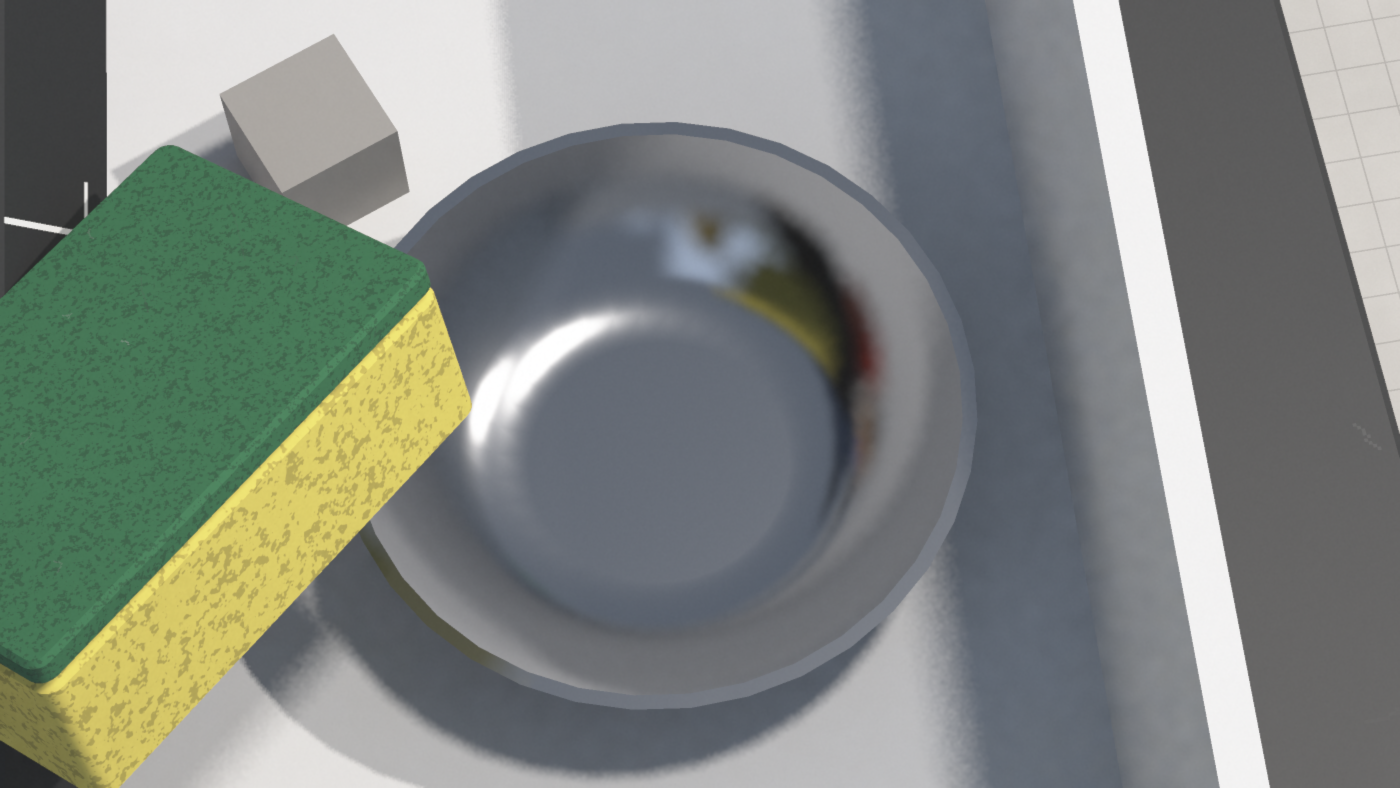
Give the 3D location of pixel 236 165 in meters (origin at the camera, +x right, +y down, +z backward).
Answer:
(-0.103, -0.051, -0.799)

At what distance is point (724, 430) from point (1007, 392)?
62mm

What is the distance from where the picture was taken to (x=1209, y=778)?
62.3cm

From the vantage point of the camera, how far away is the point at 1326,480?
766mm

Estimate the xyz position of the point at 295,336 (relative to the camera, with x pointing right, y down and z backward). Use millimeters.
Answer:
(-71, -10, -633)

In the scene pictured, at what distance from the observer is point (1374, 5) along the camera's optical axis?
165.8cm

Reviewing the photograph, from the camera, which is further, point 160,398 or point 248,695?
point 248,695

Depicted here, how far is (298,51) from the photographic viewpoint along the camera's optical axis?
0.811 meters

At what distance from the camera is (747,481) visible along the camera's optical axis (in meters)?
0.761

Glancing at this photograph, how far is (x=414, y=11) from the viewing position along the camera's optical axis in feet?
2.671

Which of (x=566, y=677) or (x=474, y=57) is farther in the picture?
(x=474, y=57)

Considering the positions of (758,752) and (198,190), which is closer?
(198,190)

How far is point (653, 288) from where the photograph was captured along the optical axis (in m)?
0.777

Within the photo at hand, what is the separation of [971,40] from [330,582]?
19.0 cm

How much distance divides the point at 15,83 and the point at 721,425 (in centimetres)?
18.0

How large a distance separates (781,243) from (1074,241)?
80 millimetres

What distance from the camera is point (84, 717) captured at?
0.608 metres

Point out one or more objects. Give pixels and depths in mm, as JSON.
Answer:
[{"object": "bowl", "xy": [678, 418], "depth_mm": 767}]
